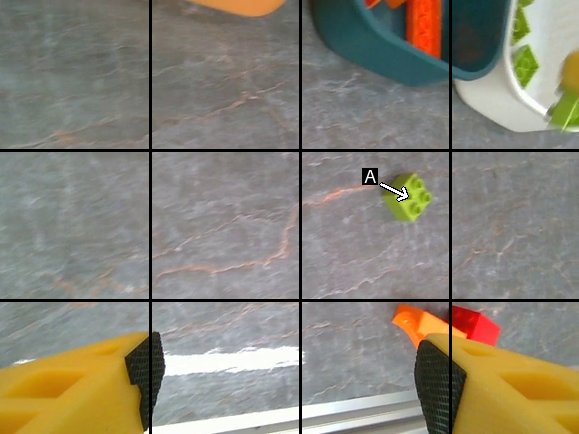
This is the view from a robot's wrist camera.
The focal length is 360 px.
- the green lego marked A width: 37 mm.
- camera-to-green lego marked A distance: 311 mm.
